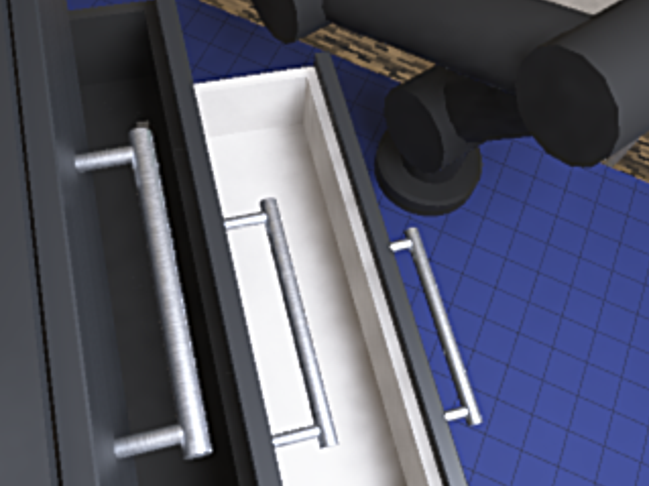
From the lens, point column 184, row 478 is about 37 cm away.
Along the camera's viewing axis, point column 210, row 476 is 38 cm out.
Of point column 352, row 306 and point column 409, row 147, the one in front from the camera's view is point column 352, row 306.
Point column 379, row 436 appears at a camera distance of 48 cm.
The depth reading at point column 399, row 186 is 76 cm.
